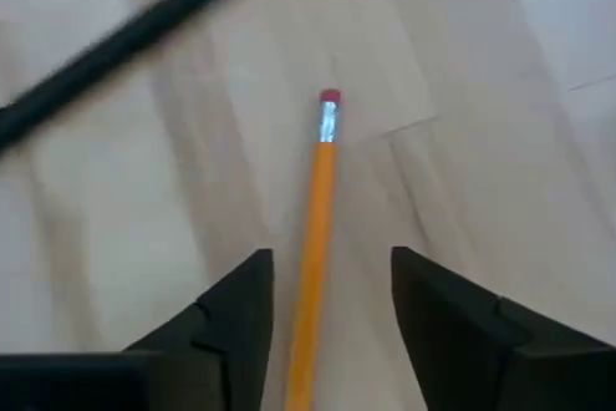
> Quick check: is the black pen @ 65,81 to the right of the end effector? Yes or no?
No.
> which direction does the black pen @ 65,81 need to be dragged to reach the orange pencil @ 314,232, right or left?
right
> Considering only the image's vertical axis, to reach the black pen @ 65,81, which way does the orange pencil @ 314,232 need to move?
up
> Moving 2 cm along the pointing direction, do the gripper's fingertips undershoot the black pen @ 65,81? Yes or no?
Yes.
